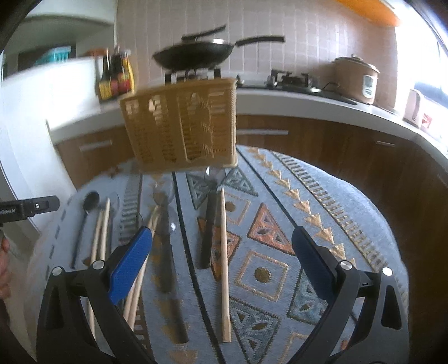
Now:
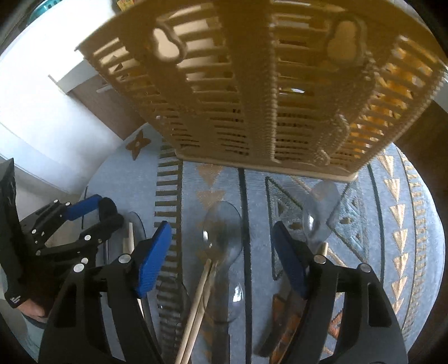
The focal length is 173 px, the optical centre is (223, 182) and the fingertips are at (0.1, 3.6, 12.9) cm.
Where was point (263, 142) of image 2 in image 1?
[181, 148]
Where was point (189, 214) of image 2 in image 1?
[145, 193]
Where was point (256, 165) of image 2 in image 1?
[181, 168]
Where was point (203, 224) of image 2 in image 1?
[152, 195]
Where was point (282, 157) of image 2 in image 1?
[191, 157]
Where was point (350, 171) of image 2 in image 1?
[228, 158]
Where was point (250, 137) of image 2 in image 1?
[175, 148]
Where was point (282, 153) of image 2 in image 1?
[190, 154]
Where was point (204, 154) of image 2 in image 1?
[155, 168]
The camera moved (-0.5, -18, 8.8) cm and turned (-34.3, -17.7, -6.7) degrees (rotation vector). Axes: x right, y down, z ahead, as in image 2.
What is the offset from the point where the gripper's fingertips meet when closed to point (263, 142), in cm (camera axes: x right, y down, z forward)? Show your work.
Same point in image 1: (181, 148)
Lens distortion: small
With the camera's turn undone = (181, 148) rotated by (34.3, 17.7, 6.7) degrees = (245, 6)
Shift in y = 6 - 142 = -136 px
Pixels from centre = 6 - 182 = -176 px
Depth = (focal length × move down - pixels from centre × move ahead) / shift = (173 × (-18) - (-176) × 8.8) / (-136) = (-3114 - (-1548.8)) / (-136) = -1565.2 / (-136) = 11.5 cm
Right of the camera ≈ 2.8 cm
Down from the camera ≈ -2.8 cm
From the fingertips = (right, down, depth) - fingertips = (2.8, -2.8, 11.5) - (0.1, 3.6, 12.9) = (2.7, -6.4, -1.4) cm
Between the fingers? no
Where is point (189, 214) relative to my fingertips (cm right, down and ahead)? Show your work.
Same point in image 1: (145, 193)
Lens distortion: small
With the camera's turn undone = (145, 193) rotated by (34.3, 17.7, 6.7) degrees = (203, 76)
Shift in y = 76 - 214 = -138 px
Pixels from centre = 76 - 182 = -106 px
Depth = (focal length × move down - pixels from centre × move ahead) / shift = (173 × (-18) - (-106) × 8.8) / (-138) = (-3114 - (-932.8)) / (-138) = -2181.2 / (-138) = 15.8 cm
Right of the camera ≈ -3.2 cm
Down from the camera ≈ 3.1 cm
From the fingertips = (right, down, depth) - fingertips = (-3.2, 3.1, 15.8) - (0.1, 3.6, 12.9) = (-3.3, -0.5, 2.9) cm
Between the fingers? no
